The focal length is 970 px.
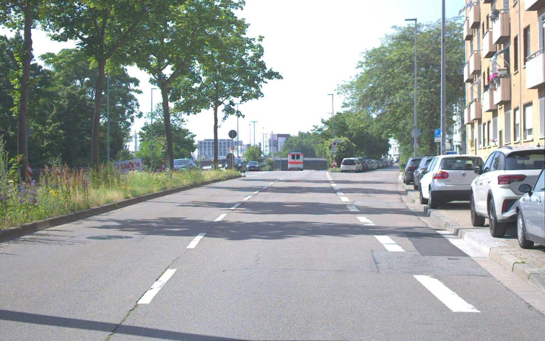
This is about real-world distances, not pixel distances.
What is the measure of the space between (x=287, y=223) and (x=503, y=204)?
6.27m

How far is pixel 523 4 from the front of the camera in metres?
39.5

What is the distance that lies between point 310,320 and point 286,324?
29cm

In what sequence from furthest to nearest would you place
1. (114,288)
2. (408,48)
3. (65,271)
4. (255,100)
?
1. (408,48)
2. (255,100)
3. (65,271)
4. (114,288)

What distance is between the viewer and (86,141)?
7894 cm

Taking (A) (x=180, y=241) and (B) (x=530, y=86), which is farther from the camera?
(B) (x=530, y=86)

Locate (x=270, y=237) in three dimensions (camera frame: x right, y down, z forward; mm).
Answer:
(-6, 1302, 18217)

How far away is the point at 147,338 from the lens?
8.16 m

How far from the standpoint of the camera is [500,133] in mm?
49863

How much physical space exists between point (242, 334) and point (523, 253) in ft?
22.9

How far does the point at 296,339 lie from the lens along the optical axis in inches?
322

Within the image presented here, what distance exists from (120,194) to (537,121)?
1702 centimetres

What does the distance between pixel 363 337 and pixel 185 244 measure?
8.54 m

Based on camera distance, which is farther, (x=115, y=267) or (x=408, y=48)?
(x=408, y=48)

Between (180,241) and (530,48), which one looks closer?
(180,241)

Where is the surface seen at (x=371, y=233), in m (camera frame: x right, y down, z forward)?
(1.98, 1.30, 19.07)

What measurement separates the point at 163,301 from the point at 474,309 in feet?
10.6

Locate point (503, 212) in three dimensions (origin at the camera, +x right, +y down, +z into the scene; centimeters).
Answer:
(389, 75, 1620)

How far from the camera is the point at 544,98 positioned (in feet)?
114

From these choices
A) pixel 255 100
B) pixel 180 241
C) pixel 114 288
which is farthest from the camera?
pixel 255 100

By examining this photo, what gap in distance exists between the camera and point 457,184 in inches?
1040

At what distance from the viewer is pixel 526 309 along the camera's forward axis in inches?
391

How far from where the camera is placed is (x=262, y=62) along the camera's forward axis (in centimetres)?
6454
